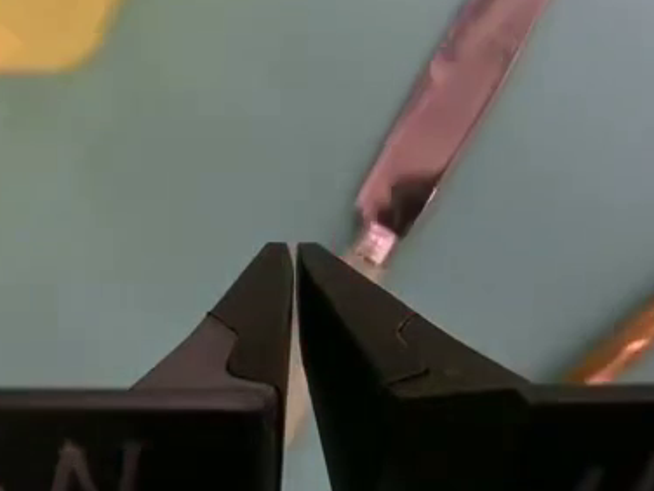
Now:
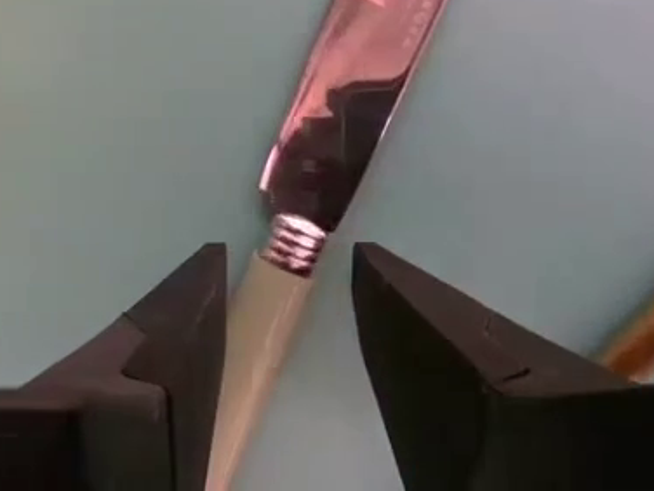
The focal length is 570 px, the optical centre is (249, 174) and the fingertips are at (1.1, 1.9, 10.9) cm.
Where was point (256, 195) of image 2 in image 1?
[351, 208]
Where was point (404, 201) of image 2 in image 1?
[459, 222]
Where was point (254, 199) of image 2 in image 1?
[349, 210]
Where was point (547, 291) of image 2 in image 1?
[549, 302]
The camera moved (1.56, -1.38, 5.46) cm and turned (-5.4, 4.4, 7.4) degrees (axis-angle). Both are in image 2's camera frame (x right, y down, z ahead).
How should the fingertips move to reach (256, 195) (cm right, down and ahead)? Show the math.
Same point in image 1: (351, 208)
Lens distortion: small
Without the rotation = (351, 208) rotated by (5.4, -4.4, -7.4) degrees = (306, 144)
Disparity in y = 144 - 195 = -51 px
Pixels from centre = 144 - 174 = -30 px
Depth = (focal length * move down - pixels from centre * move ahead) / disparity = (570 * (-1.38) - (-30) * 5.46) / (-51) = (-786.6 - (-163.8)) / (-51) = -622.8 / (-51) = 12.2 cm
Right of the camera = (x - centre x) * depth / focal length = (256 - 249) * 12.2 / 570 = 0.1 cm
Down from the camera = (y - centre y) * depth / focal length = (195 - 174) * 12.2 / 570 = 0.4 cm
From the fingertips = (right, down, depth) - fingertips = (0.1, 0.4, 12.2) - (1.1, 1.9, 10.9) = (-1.0, -1.5, 1.3) cm
Between the fingers? no
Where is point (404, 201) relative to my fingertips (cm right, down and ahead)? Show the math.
Same point in image 1: (459, 222)
Lens distortion: small
Without the rotation = (459, 222) rotated by (5.4, -4.4, -7.4) degrees = (411, 144)
Disparity in y = 144 - 201 = -57 px
Pixels from centre = 144 - 174 = -30 px
Depth = (focal length * move down - pixels from centre * move ahead) / disparity = (570 * (-1.38) - (-30) * 5.46) / (-57) = (-786.6 - (-163.8)) / (-57) = -622.8 / (-57) = 10.9 cm
Right of the camera = (x - centre x) * depth / focal length = (404 - 249) * 10.9 / 570 = 3.0 cm
Down from the camera = (y - centre y) * depth / focal length = (201 - 174) * 10.9 / 570 = 0.5 cm
From the fingertips = (right, down, depth) - fingertips = (3.0, 0.5, 10.9) - (1.1, 1.9, 10.9) = (1.9, -1.4, 0.0) cm
Between the fingers? maybe
